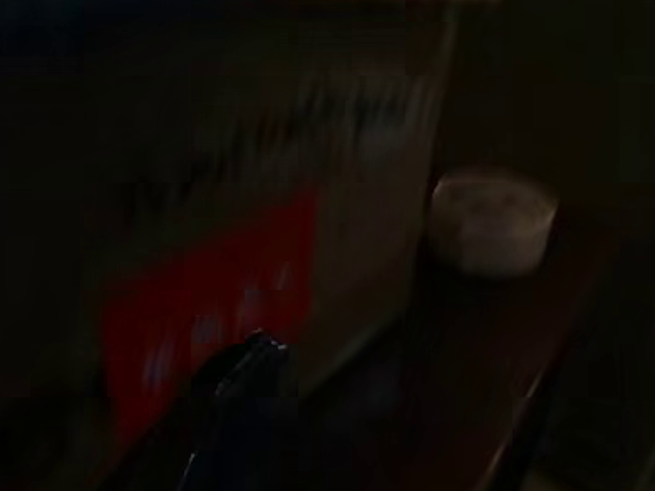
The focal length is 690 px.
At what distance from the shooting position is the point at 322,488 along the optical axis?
0.900 feet

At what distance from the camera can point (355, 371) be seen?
343mm

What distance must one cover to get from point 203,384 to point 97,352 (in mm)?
120

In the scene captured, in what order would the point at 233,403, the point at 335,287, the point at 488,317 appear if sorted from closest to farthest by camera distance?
the point at 233,403 < the point at 335,287 < the point at 488,317

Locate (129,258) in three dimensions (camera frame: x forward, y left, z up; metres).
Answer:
(0.198, 0.055, -0.004)

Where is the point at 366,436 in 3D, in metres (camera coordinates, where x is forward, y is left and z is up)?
(0.303, -0.018, -0.086)

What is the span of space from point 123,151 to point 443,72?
0.625 ft

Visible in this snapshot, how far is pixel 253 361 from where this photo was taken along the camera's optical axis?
0.095 m

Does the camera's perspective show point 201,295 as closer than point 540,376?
Yes

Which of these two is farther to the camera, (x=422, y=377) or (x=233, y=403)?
(x=422, y=377)

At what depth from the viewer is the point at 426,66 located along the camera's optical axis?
311mm

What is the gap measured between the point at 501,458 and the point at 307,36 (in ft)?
0.659

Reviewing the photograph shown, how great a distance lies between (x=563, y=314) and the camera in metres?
0.413

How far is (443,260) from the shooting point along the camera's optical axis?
1.488 ft

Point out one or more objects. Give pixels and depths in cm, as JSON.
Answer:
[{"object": "tape roll", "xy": [495, 222], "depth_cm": 42.7}]

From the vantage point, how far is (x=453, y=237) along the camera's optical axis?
0.439 metres

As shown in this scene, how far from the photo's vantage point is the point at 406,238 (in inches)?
14.11

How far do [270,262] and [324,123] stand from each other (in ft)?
0.184
